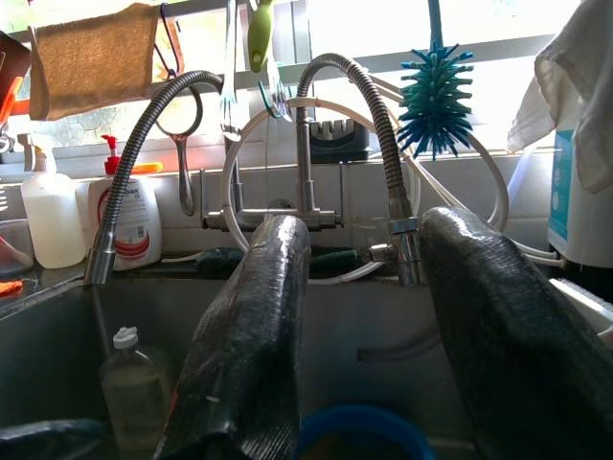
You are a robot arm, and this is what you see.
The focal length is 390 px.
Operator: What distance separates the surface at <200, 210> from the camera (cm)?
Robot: 56.9
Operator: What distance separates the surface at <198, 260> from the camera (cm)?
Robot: 51.2
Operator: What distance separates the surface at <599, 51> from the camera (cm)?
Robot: 29.9
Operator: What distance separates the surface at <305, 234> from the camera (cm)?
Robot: 9.6
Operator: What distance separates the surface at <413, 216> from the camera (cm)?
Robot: 29.7
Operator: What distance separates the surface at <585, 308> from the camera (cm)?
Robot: 27.0
